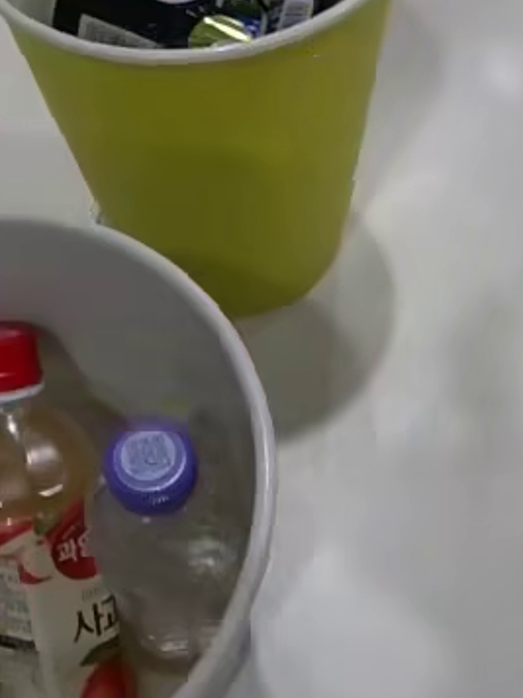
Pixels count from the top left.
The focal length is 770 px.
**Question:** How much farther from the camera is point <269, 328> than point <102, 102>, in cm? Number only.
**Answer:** 16.8

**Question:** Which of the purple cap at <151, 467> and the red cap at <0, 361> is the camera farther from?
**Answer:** red cap

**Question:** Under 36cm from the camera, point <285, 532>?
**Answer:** No.

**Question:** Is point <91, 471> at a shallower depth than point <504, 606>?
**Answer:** Yes.

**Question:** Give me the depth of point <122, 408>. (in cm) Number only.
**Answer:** 33.2

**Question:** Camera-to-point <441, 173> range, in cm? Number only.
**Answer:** 58.0

